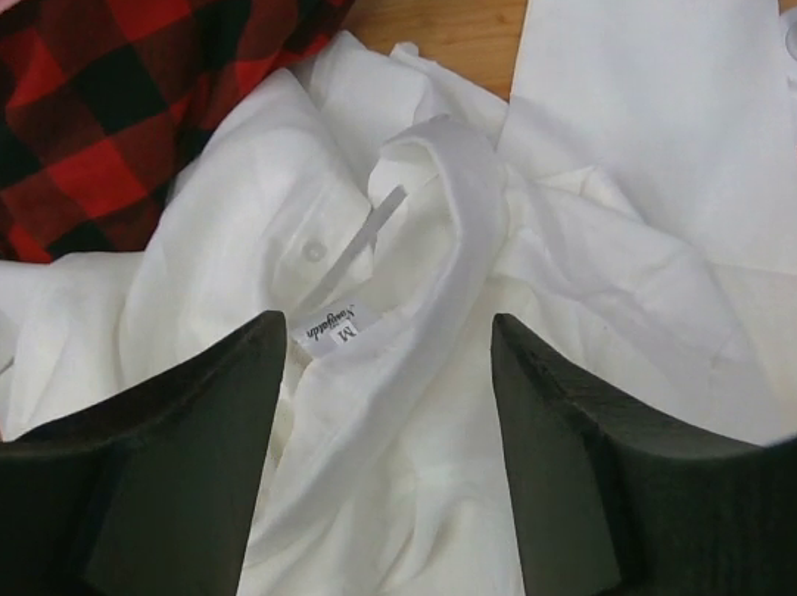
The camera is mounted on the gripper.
Question: Would shoving the red cloth located at <99, 84> leftward bring it closer to the middle of the picture?
Answer: no

Question: After turning this image 90 degrees to the left, is the red cloth located at <99, 84> in the bottom or top half?
Answer: bottom

